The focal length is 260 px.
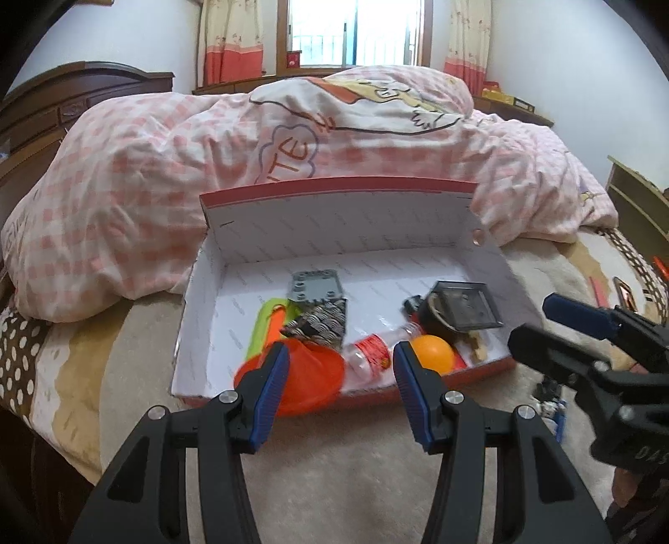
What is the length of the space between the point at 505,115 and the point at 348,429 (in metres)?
2.64

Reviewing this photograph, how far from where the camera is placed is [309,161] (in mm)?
257

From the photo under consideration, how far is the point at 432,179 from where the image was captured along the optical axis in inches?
8.66

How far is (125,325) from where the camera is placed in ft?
0.69

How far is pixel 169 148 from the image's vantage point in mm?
196

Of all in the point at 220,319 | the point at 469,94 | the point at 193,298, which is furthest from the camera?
the point at 469,94

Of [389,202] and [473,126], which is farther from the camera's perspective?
[473,126]

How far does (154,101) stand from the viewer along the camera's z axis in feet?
0.69

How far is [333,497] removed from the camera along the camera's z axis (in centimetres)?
12.3

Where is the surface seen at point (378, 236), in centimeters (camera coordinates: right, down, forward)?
(4.2, -4.8, 27.2)

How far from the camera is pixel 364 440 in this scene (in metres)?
0.15

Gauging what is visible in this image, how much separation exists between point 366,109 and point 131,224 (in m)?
0.30

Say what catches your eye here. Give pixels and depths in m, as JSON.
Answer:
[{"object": "grey plate", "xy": [316, 287], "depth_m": 0.230}, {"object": "orange funnel", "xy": [312, 373], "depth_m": 0.132}, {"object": "square metal case", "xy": [464, 306], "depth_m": 0.206}, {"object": "patterned pouch", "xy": [322, 324], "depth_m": 0.180}, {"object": "orange ball", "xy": [433, 354], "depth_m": 0.166}, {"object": "small plastic bottle", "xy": [374, 352], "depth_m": 0.171}]

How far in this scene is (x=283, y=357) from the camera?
110 mm

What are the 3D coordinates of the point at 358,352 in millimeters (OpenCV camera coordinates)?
(12, 49, 170)

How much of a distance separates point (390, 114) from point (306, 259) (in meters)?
0.20

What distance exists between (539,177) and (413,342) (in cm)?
34.4

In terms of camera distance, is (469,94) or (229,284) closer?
(229,284)
